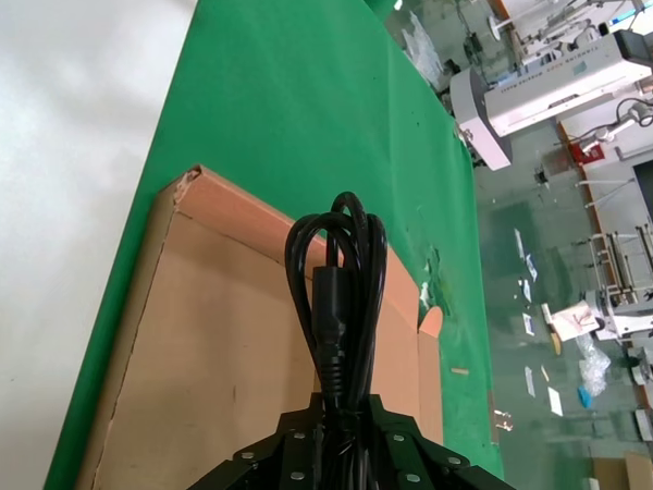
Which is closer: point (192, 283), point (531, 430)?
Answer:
point (192, 283)
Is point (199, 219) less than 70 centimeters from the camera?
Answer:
Yes
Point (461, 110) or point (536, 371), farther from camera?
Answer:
point (536, 371)
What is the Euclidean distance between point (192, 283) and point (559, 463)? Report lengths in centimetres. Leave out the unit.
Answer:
354
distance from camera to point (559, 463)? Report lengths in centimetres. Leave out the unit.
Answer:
297
